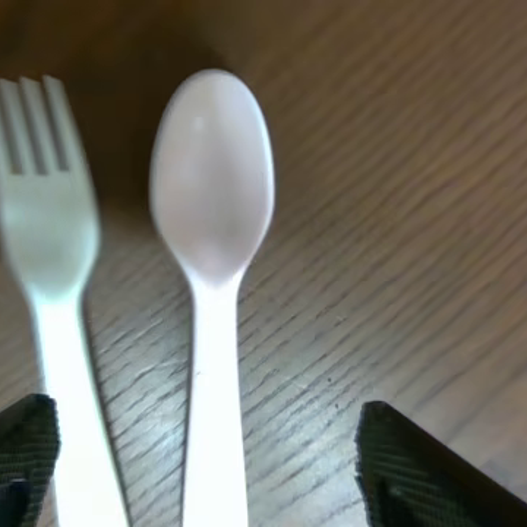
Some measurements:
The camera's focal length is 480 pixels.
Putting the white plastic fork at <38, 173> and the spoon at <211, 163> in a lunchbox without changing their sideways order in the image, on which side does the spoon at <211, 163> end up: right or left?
right
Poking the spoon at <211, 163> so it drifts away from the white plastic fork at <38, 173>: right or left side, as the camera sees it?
left
